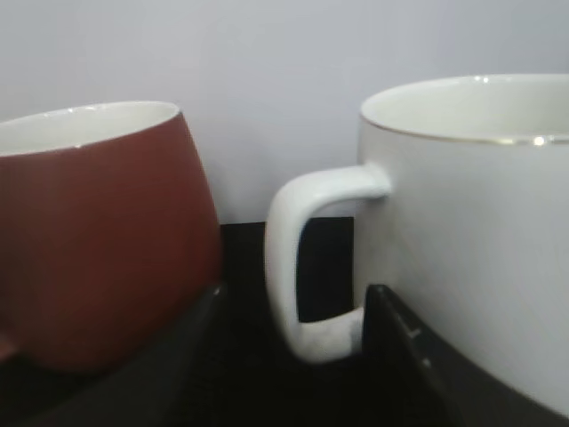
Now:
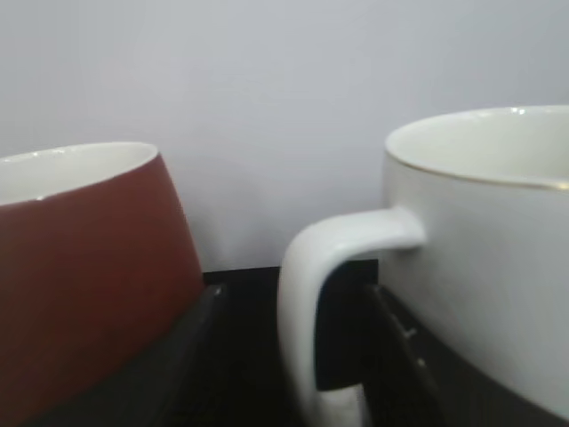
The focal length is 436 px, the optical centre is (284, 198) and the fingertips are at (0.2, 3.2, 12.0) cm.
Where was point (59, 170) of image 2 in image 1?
[92, 124]
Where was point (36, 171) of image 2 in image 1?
[71, 124]
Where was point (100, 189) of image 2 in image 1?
[129, 140]
